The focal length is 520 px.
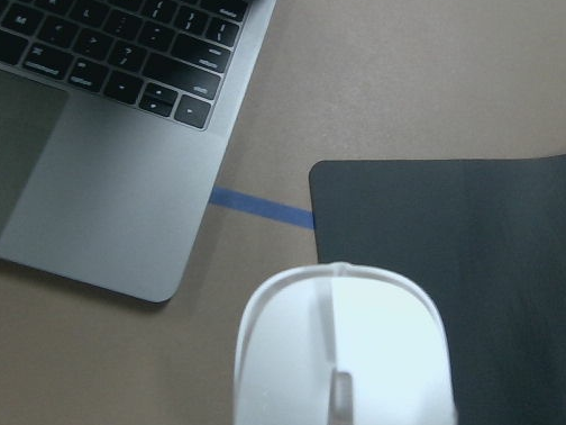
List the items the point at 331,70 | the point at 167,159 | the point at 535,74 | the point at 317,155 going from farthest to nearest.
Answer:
the point at 535,74, the point at 331,70, the point at 317,155, the point at 167,159

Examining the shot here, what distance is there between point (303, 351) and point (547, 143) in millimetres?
256

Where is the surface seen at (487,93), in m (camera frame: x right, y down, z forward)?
(0.135, -0.078, 0.336)

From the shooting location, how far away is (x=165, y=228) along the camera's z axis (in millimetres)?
258

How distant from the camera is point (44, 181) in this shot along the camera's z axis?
25.6 centimetres

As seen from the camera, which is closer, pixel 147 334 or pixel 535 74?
pixel 147 334

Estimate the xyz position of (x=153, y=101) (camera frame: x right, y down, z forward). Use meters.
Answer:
(-0.069, -0.059, 0.276)

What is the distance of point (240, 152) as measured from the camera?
0.938 feet

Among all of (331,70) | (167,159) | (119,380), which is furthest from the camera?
(331,70)

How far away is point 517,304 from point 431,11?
0.20 metres

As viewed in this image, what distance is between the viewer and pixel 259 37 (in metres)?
0.30

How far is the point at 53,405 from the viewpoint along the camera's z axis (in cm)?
22.9

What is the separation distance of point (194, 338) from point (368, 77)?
0.610 ft

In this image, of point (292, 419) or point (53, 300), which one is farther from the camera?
point (53, 300)

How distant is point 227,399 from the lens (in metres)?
0.24

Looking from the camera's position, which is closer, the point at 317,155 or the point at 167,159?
the point at 167,159

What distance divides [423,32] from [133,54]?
0.19 meters

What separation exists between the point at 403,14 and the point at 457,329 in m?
0.21

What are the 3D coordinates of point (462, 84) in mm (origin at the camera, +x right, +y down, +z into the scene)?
(117, -83, 334)

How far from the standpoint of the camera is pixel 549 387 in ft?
0.91

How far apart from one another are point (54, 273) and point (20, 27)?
0.432 feet

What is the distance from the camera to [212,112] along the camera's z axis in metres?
0.28

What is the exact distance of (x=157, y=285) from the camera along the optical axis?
0.820ft
